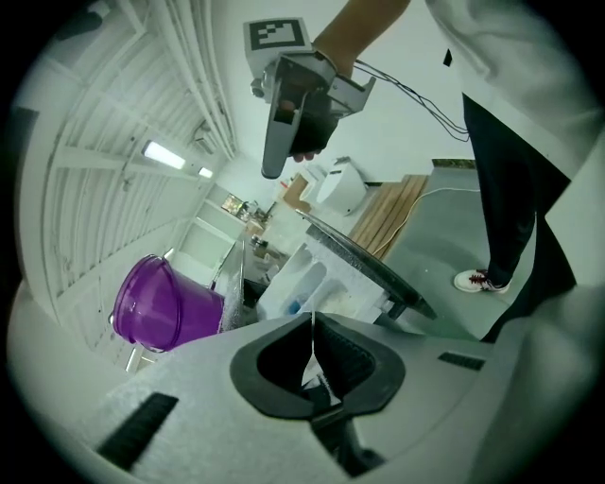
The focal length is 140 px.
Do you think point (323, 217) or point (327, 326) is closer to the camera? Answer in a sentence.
Point (327, 326) sits closer.
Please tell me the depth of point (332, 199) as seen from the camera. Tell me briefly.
Roughly 176.0 centimetres from the viewpoint.
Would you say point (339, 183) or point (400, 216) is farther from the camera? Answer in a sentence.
Point (339, 183) is more distant.
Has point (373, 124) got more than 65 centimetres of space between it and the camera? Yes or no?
Yes
